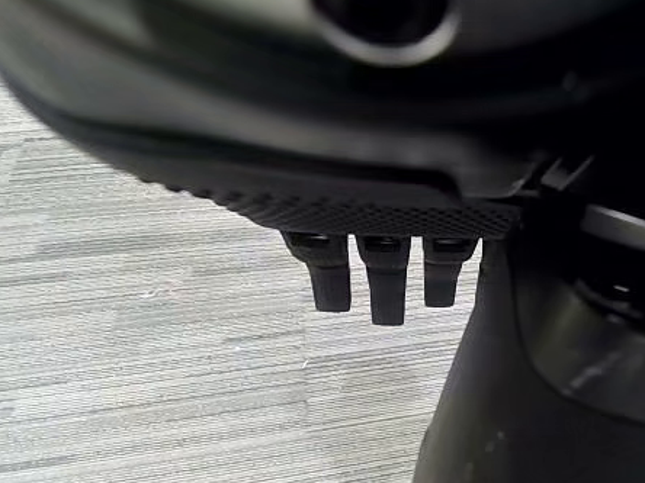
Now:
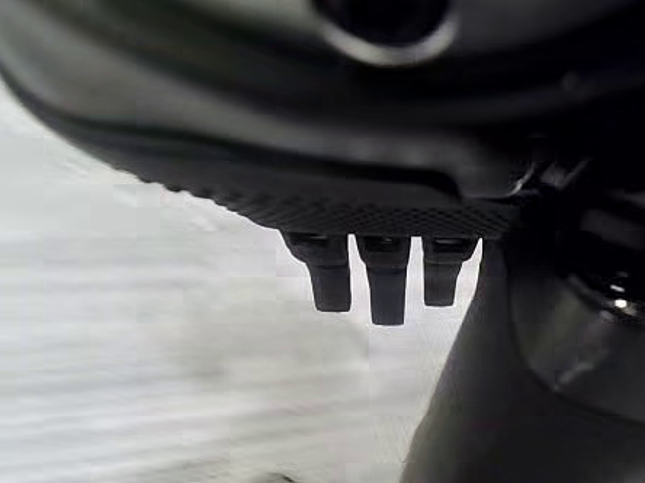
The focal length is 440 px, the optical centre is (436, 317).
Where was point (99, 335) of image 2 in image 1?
[218, 472]
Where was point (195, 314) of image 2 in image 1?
[305, 446]
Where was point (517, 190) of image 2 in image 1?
on the gripper
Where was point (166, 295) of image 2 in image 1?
[279, 427]
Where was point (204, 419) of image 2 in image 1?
out of view
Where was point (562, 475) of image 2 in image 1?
on the gripper
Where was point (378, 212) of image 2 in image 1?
on the gripper
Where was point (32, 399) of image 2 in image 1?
out of view
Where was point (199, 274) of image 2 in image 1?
[310, 405]
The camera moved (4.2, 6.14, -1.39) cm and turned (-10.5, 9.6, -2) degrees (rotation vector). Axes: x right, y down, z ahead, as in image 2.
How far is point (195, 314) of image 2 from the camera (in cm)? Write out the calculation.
Match in image 1: (305, 446)
Lens distortion: small
Corrected for the turn = (305, 446) rotated by (10.5, -9.6, 2) degrees = (223, 361)
Shift in y = 361 - 314 = 47 px
Pixels from centre = 361 - 317 = 44 px
Depth = (focal length · move down - pixels from centre · move ahead) / shift = (440 · 6.14 - 44 · (-1.39)) / 47 = (2701.6 - (-61.16)) / 47 = 2762.76 / 47 = 58.8 cm
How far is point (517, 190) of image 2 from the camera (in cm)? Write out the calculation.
Match in image 1: it moves with the camera, so can't triangulate
Depth ≈ 6.9 cm
